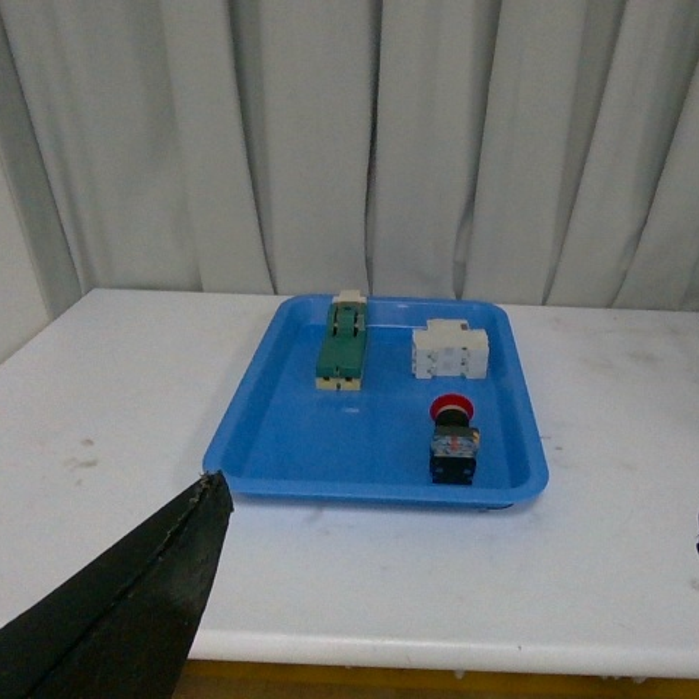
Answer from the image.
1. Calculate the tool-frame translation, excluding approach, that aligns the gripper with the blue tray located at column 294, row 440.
Move the gripper 4.1 inches left and 9.9 inches down.
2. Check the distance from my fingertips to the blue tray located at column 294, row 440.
16.9 inches in a straight line.
